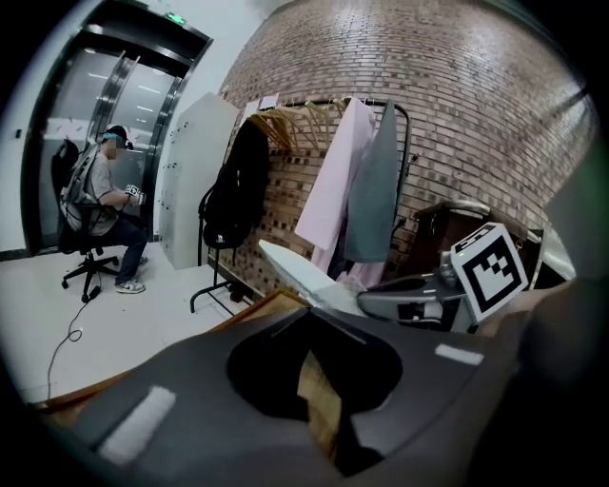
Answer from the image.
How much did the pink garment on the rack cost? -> The photo doesn't show a price, so I can't tell what it cost.
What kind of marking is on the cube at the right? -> It has a black-and-white square pattern that looks like a tracking marker.
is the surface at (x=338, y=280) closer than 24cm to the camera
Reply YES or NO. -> NO
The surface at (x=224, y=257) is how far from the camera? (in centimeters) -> 140.7cm
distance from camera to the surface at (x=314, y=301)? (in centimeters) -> 19.0cm
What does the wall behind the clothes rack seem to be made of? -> Brick
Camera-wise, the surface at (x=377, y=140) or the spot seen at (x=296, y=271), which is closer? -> The spot seen at (x=296, y=271)
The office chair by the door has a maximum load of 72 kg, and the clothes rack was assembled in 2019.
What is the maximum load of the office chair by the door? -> The office chair's maximum load is 72 kg.
